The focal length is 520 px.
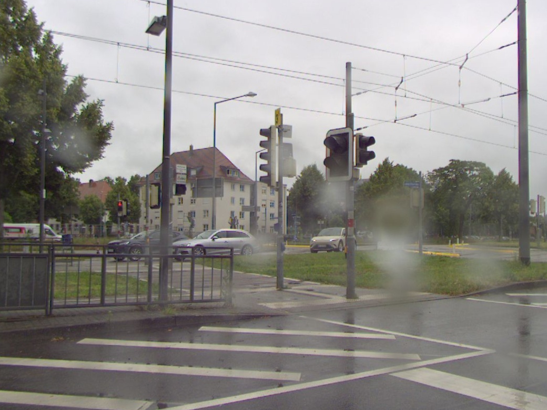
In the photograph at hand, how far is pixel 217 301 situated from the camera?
8.50 metres

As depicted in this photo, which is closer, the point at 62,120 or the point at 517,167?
the point at 517,167

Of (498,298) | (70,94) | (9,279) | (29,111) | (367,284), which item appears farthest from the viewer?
(70,94)

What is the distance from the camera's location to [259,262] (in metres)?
19.2

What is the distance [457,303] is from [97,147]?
26.1 meters

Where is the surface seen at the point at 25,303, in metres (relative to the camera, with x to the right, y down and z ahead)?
(-3.34, 1.27, 6.88)

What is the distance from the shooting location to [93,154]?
3160 cm

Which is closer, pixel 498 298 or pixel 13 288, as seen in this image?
pixel 13 288

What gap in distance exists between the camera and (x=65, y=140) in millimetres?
30806

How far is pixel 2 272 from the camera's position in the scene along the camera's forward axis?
6.70 meters

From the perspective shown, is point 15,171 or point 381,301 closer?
point 381,301

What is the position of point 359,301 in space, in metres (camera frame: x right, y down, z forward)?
(1.52, 1.65, 9.18)

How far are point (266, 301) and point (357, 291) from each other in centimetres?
232

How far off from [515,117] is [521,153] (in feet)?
3.75

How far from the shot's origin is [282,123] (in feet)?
41.7

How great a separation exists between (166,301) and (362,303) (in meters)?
3.45

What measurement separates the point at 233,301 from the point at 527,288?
21.2ft

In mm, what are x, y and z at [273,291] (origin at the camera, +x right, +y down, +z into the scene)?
(0, 1708, 10598)

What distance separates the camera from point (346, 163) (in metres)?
9.86

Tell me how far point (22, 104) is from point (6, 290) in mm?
21122

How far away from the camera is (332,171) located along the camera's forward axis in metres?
10.1

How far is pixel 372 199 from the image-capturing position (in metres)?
76.9

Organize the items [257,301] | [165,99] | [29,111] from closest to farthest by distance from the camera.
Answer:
[165,99]
[257,301]
[29,111]
